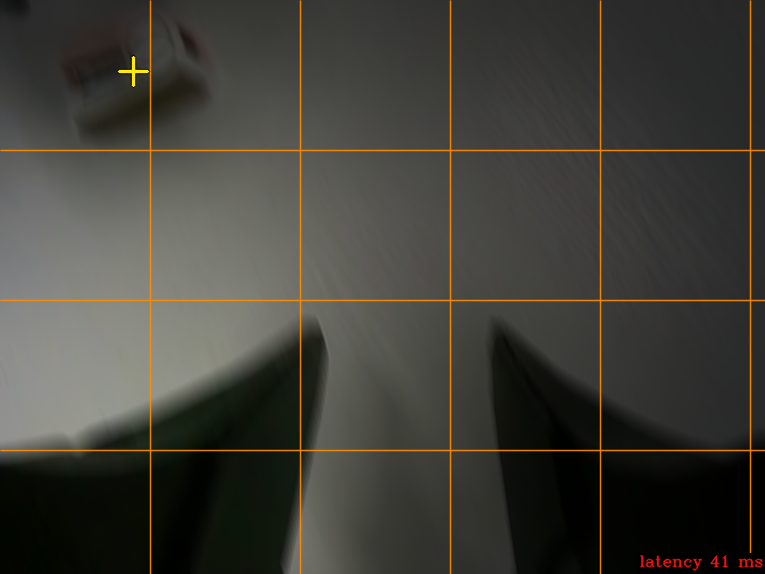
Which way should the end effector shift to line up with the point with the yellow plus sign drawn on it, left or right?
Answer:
I'm going with left.
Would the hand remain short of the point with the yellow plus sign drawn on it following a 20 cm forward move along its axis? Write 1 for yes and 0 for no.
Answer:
0
